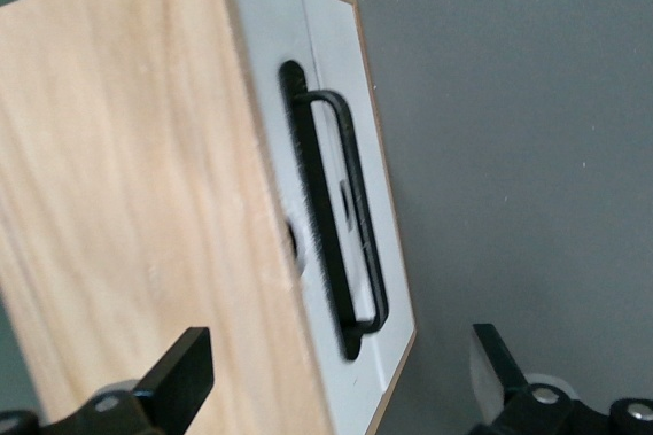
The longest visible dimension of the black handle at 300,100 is 16.7 cm.
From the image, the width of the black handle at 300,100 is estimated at 3.6 cm.
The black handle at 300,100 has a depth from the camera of 27.5 cm.
